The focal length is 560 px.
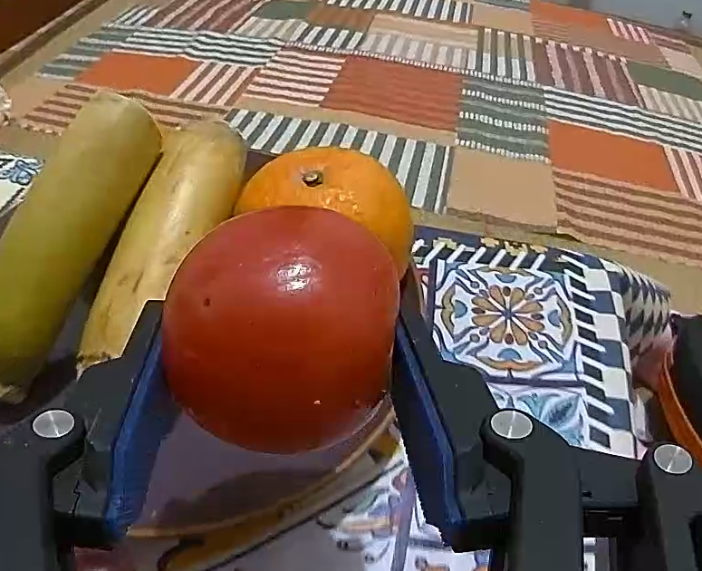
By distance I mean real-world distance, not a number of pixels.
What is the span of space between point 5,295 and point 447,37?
2.919 ft

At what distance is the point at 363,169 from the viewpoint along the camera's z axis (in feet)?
0.630

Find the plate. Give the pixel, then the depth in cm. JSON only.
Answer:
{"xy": [202, 479], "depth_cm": 16.1}

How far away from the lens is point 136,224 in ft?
0.584

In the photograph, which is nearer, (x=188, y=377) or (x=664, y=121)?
(x=188, y=377)

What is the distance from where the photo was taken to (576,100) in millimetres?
761

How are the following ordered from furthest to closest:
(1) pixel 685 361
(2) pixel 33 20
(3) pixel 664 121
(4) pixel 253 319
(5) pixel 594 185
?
1. (2) pixel 33 20
2. (3) pixel 664 121
3. (5) pixel 594 185
4. (1) pixel 685 361
5. (4) pixel 253 319

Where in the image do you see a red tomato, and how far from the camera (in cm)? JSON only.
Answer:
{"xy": [279, 325], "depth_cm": 9.2}

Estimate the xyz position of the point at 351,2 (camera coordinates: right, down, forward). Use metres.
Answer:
(0.012, -0.536, 0.976)

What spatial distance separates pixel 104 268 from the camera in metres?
0.181

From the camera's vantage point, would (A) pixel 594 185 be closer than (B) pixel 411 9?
Yes

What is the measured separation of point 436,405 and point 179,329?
46 mm

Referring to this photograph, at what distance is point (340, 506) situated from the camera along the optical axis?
0.177m

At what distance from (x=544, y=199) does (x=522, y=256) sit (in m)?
0.368

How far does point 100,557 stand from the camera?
0.142m

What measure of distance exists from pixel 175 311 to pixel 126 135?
105 mm

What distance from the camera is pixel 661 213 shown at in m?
0.592

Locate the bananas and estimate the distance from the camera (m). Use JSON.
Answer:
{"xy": [161, 234], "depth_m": 0.177}

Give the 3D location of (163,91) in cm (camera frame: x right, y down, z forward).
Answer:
(-26.0, -26.7, 71.6)

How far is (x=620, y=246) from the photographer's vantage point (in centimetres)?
54.8
